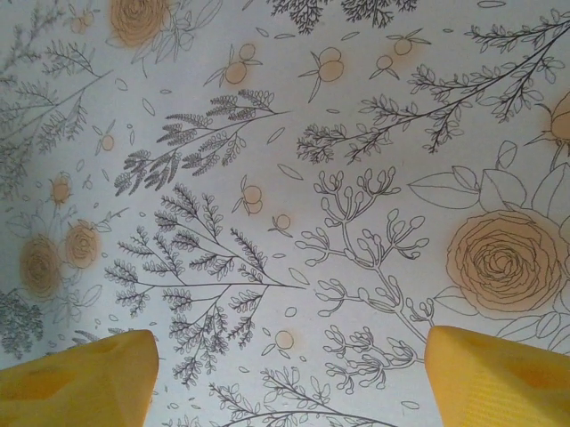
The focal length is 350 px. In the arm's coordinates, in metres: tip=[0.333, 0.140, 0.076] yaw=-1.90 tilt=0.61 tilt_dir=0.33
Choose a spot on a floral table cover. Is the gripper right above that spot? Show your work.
Floral table cover: pixel (283, 186)
Spot straight below the gripper: (347, 299)
Gap right in the picture ≈ -0.028 m
Gap up in the picture ≈ 0.050 m
Picture right, in the arm's axes = (cos(yaw), sin(yaw)) = (cos(-1.90), sin(-1.90)) = (-0.323, -0.946)
Picture up, in the arm's axes = (-sin(yaw), cos(yaw)) = (0.946, -0.323)
Move = gap right × picture right + gap up × picture up = -0.028 × (-0.323, -0.946) + 0.050 × (0.946, -0.323) = (0.056, 0.010) m
New position = tip + move = (0.333, 0.140) + (0.056, 0.010) = (0.389, 0.150) m
Distance to move = √(0.056² + 0.010²) = 0.057 m
Lined up (within 0.02 m)? 0.057 ≥ 0.02, so no
